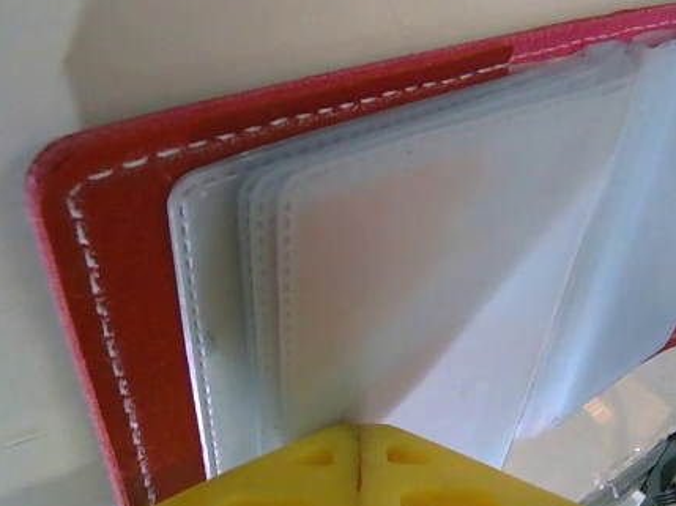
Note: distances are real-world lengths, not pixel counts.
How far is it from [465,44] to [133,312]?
0.050 metres

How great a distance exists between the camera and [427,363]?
0.096m

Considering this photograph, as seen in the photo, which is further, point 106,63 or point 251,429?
point 251,429

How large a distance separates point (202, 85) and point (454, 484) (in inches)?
2.05

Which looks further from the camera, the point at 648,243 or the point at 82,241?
the point at 648,243

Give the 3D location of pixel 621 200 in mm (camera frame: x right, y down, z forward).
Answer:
(50, -9, 109)

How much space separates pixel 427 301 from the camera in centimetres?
8.6

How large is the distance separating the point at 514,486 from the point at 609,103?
53mm

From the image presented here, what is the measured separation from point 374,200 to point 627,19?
2.12 inches

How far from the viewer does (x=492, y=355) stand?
0.107 meters

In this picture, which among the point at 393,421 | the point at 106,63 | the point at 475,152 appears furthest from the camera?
the point at 393,421

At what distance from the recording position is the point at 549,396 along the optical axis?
0.136 metres

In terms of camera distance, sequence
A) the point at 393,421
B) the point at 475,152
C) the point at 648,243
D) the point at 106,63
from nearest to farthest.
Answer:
the point at 106,63, the point at 475,152, the point at 393,421, the point at 648,243

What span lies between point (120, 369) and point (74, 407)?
1.2cm

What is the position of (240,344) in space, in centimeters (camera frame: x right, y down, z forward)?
(-1.1, 1.1, 7.3)

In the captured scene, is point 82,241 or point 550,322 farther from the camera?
point 550,322

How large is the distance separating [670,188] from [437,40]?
6.9 centimetres

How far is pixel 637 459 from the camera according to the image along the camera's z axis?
0.963 feet

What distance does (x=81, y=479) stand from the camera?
8.2 cm

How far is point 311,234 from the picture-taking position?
6.7 centimetres

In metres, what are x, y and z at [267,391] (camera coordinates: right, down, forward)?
(-0.009, 0.017, 0.078)

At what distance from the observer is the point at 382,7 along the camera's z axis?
0.067 meters

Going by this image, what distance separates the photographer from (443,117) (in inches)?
2.78
